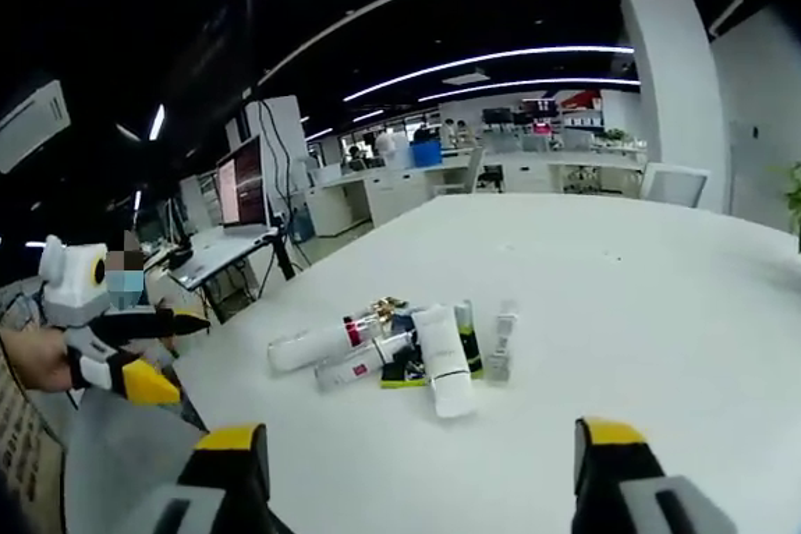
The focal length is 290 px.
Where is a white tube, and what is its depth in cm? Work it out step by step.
Location: (442, 359)
Edge pixels: (425, 367), (464, 357)
Size in the image = √((464 − 425)² + (367 − 357)²) = 40 px
Physical size ≈ 4.2 cm
Depth = focal length × physical size ÷ size in the image = 290 × 4.2 ÷ 40 = 30.4 cm
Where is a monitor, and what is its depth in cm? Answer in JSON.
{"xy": [244, 181], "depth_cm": 61.5}
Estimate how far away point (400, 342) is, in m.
0.352
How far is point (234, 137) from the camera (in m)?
3.618
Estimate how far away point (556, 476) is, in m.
0.184
